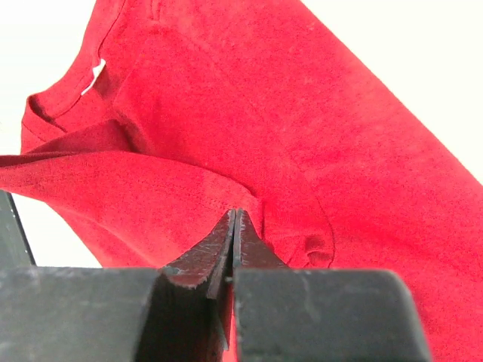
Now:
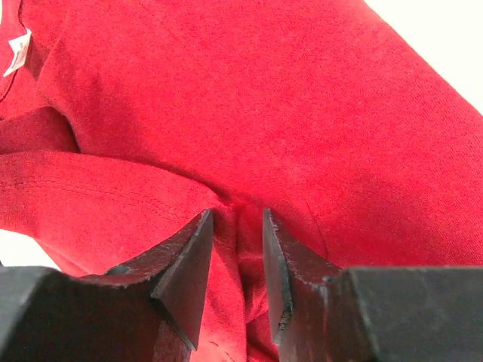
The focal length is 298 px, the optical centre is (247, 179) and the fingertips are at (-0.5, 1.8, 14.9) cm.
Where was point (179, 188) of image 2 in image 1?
[219, 185]
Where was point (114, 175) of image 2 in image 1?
[169, 173]
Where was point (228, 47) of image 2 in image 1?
[264, 84]
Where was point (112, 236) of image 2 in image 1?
[163, 221]
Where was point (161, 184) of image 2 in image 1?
[205, 181]
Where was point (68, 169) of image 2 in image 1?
[133, 167]
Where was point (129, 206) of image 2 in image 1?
[179, 197]
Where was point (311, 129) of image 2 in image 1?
[322, 144]
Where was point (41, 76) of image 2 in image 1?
[117, 96]
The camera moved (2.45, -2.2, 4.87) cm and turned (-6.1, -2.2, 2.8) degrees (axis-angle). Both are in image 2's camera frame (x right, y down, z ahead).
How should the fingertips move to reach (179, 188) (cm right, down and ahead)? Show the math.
Match in image 1: (219, 185)
Lens distortion: small
With the camera's turn undone = (219, 185) rotated by (6.1, 2.2, -2.8) degrees = (230, 154)
Parallax in x = 230 - 179 = 51 px
Pixels from centre = 230 - 247 = -17 px
Depth = (focal length * move right - pixels from centre * move ahead) / parallax = (298 * 2.45 - (-17) * 4.87) / 51 = (730.1 - (-82.79)) / 51 = 812.89 / 51 = 15.9 cm
Right of the camera = (x - centre x) * depth / focal length = (179 - 247) * 15.9 / 298 = -3.6 cm
Down from the camera = (y - centre y) * depth / focal length = (188 - 179) * 15.9 / 298 = 0.5 cm
Offset = (right, down, depth) - fingertips = (-3.6, 0.5, 15.9) - (-0.5, 1.8, 14.9) = (-3.1, -1.3, 1.0) cm
Would closing now pinch that exact spot? no
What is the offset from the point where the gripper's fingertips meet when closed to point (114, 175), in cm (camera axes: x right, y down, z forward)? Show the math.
Match in image 1: (169, 173)
Lens distortion: small
With the camera's turn undone = (169, 173) rotated by (6.1, 2.2, -2.8) degrees = (180, 145)
Parallax in x = 180 - 114 = 66 px
Pixels from centre = 180 - 247 = -67 px
Depth = (focal length * move right - pixels from centre * move ahead) / parallax = (298 * 2.45 - (-67) * 4.87) / 66 = (730.1 - (-326.29)) / 66 = 1056.39 / 66 = 16.0 cm
Right of the camera = (x - centre x) * depth / focal length = (114 - 247) * 16.0 / 298 = -7.1 cm
Down from the camera = (y - centre y) * depth / focal length = (175 - 179) * 16.0 / 298 = -0.2 cm
Offset = (right, down, depth) - fingertips = (-7.1, -0.2, 16.0) - (-0.5, 1.8, 14.9) = (-6.6, -2.0, 1.1) cm
Would closing now pinch that exact spot? no
